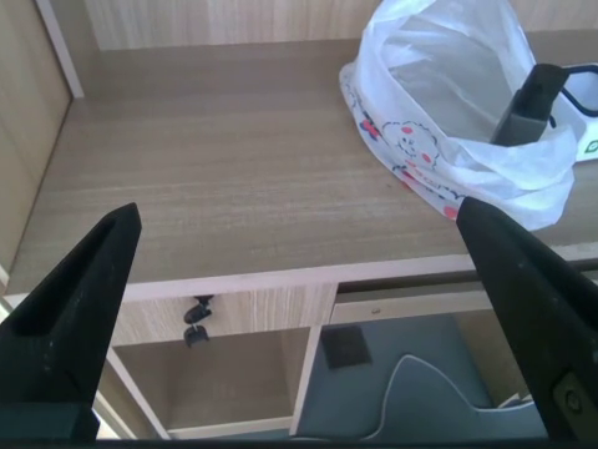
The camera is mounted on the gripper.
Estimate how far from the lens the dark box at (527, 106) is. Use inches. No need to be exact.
15 inches.
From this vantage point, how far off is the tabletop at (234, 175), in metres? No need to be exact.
0.45 metres.
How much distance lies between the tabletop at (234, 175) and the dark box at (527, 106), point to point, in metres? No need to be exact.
0.28 metres.
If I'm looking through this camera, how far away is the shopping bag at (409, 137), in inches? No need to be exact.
16 inches.
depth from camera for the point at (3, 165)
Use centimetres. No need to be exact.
34 centimetres.
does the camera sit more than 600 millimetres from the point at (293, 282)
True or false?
False.
